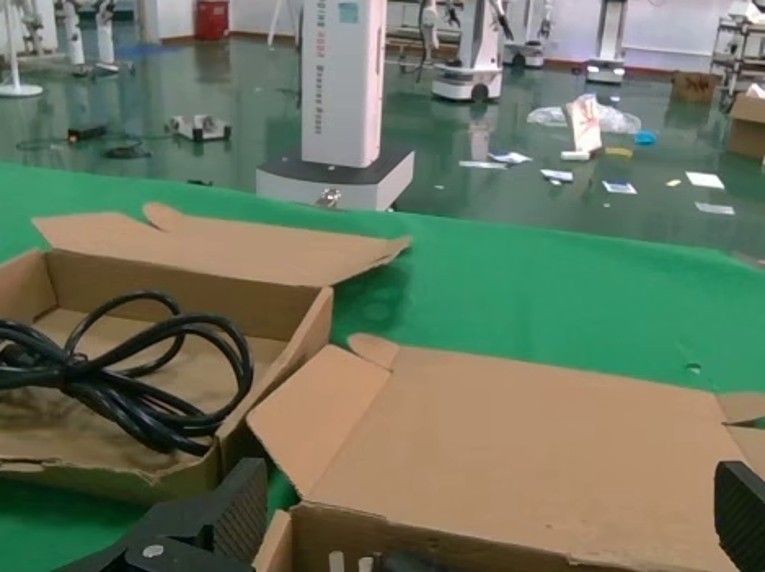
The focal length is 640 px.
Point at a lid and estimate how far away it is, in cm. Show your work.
Location: (234, 248)
Edges: (35, 218), (376, 265)
Size in pixels = sqrt((376 - 35)^2 + (265 - 218)^2) = 344 px
Real size: about 30.5 cm
Distance from the camera = focal length * real size / size in pixels = 640 * 30.5 / 344 = 56.7 cm
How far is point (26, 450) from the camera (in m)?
0.373
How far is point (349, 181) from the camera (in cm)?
250.7
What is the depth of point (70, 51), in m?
5.620
